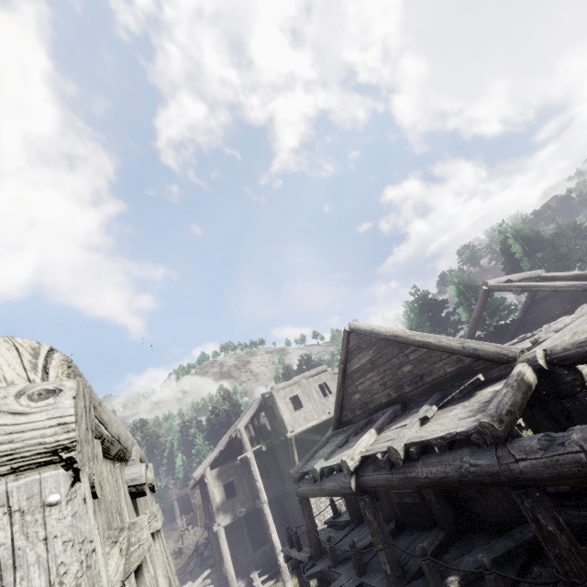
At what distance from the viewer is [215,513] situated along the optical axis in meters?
18.6

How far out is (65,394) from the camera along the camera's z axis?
1160mm

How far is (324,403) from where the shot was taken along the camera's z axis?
1980cm

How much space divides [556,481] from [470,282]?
78.3 feet

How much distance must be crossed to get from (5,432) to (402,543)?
10475 millimetres

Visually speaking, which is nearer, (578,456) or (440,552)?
(578,456)

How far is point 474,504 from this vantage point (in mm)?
7230

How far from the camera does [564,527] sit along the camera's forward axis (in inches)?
154

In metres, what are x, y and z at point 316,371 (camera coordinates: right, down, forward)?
(1.67, 5.54, 20.97)

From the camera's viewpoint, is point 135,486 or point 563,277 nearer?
point 135,486

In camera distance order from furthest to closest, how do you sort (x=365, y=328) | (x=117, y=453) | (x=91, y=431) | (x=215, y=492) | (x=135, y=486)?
(x=215, y=492)
(x=365, y=328)
(x=135, y=486)
(x=117, y=453)
(x=91, y=431)

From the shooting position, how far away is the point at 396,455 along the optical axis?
6266 mm

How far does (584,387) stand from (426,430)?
2839 millimetres

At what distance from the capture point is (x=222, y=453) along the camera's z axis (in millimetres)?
22266

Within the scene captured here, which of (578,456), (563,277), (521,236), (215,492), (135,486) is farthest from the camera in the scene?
(521,236)

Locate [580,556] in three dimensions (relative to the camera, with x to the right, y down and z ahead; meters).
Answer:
(3.67, 3.37, 3.76)

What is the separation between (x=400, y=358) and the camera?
8766 millimetres

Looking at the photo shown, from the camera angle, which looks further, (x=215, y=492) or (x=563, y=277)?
(x=215, y=492)

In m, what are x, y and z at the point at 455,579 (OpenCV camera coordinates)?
(3.17, 5.60, 5.75)

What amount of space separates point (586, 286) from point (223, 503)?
22.5 metres

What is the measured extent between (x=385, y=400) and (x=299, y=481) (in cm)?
452

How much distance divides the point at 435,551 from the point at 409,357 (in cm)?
454

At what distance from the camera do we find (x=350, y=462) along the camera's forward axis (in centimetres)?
755
